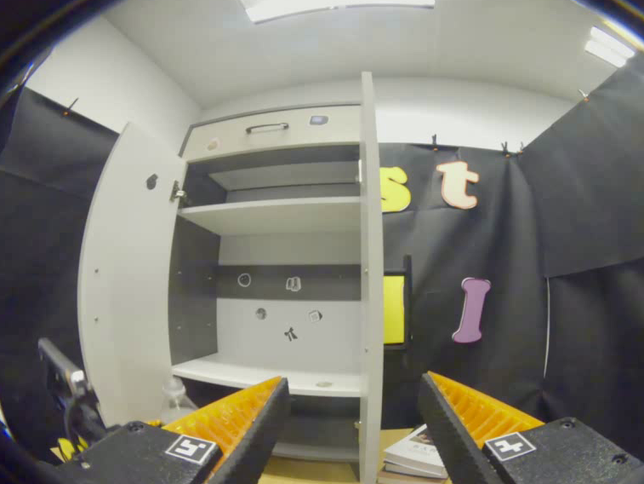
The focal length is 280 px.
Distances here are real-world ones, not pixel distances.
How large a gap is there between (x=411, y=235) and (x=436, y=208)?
0.179 meters

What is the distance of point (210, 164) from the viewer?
68.5 centimetres

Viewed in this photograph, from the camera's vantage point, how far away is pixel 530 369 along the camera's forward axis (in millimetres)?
744

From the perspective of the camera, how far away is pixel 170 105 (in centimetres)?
166.5

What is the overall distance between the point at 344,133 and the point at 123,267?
592 mm

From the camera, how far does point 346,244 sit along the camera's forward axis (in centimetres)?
78.3

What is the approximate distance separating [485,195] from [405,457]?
1127 mm

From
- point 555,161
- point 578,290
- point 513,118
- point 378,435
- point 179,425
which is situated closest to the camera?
point 179,425

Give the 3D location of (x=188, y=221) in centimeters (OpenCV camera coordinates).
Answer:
(-35.9, -7.2, 67.3)

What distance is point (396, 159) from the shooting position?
3.839 feet

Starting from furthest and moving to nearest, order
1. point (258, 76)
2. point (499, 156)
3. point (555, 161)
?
1. point (258, 76)
2. point (499, 156)
3. point (555, 161)

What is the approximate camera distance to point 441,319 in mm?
893

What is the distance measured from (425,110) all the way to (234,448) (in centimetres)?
175.9

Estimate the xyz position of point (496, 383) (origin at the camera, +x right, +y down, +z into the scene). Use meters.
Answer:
(0.690, 0.621, 0.782)

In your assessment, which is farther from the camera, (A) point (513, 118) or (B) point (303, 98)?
(B) point (303, 98)

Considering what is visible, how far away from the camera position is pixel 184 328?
625 mm

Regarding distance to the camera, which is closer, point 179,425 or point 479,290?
point 179,425

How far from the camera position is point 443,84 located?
1549mm

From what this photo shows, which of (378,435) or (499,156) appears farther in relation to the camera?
(499,156)

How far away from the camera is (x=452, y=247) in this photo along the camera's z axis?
3.149ft

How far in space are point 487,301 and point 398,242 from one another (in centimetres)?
43.6

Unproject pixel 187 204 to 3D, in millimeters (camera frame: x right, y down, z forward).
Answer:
(-356, -119, 658)

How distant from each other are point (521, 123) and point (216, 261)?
80.90 inches
